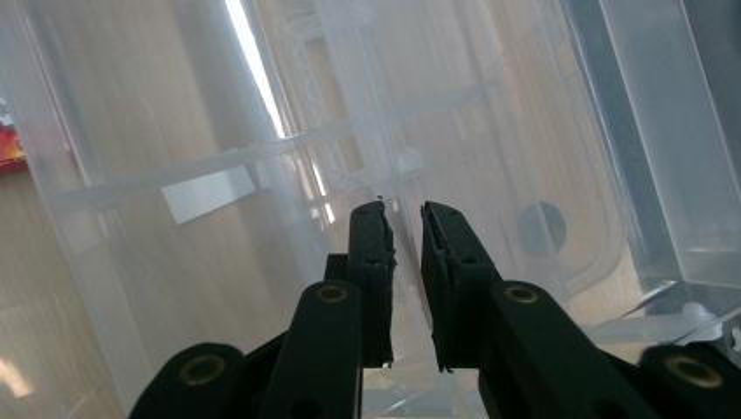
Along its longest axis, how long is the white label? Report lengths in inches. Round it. 2 inches
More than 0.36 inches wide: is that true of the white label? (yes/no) Yes
